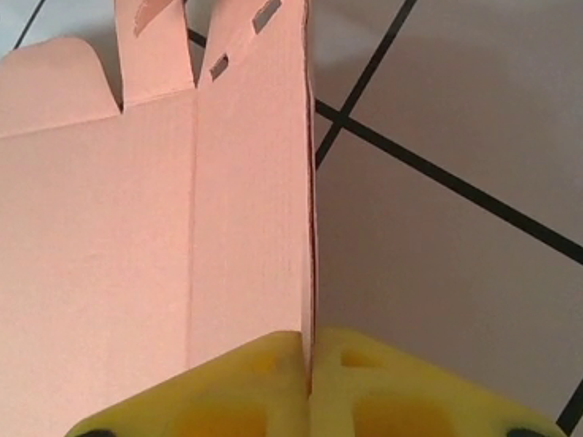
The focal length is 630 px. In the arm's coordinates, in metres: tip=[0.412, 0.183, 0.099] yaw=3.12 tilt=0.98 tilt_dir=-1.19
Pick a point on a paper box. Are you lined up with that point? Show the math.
Paper box: at (110, 244)
Where the gripper would land if it went straight down: (474, 377)
Error right in the image ≈ -0.119 m
Error up in the image ≈ 0.047 m
Image right, in the arm's axes = (cos(yaw), sin(yaw)) = (cos(3.12), sin(3.12)) = (-1.000, 0.022)
Image up, in the arm's axes = (-sin(yaw), cos(yaw)) = (-0.022, -1.000)
Move = error right × image right + error up × image up = -0.119 × (-1.000, 0.022) + 0.047 × (-0.022, -1.000) = (0.118, -0.050) m
New position = tip + move = (0.412, 0.183) + (0.118, -0.050) = (0.530, 0.133) m
Length of the move = √(0.118² + (-0.050)²) = 0.128 m
Lined up (within 0.02 m)? 0.128 ≥ 0.02, so no
